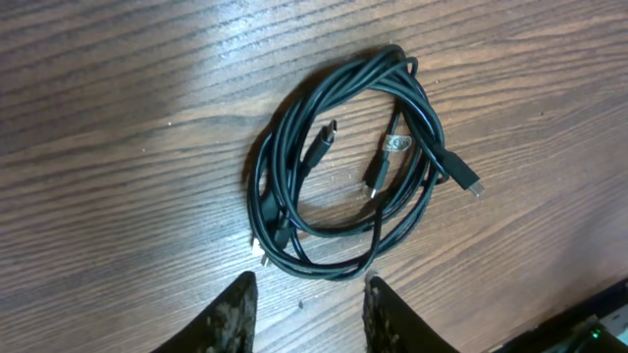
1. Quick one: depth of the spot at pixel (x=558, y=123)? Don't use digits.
eleven inches
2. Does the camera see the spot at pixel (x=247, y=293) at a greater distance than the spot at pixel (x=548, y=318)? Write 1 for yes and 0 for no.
0
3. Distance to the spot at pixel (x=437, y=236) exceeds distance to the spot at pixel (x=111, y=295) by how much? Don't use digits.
three inches
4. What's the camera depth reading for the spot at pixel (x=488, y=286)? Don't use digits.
thirteen inches
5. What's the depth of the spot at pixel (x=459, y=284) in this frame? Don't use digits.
twelve inches
